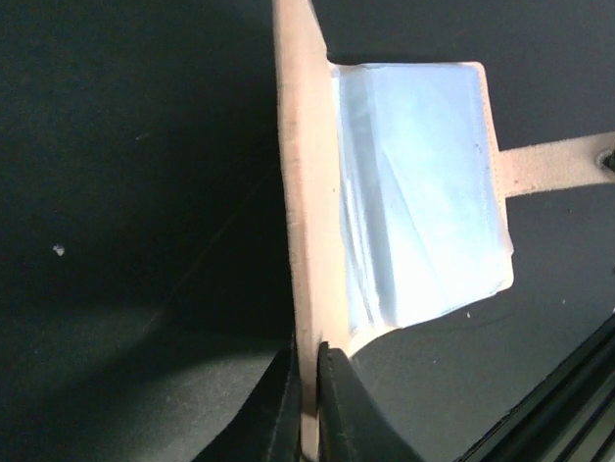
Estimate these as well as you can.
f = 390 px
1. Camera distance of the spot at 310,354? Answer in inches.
3 in
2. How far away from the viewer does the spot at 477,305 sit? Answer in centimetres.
19 cm
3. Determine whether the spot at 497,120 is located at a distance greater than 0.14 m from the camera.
yes
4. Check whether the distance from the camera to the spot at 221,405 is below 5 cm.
no
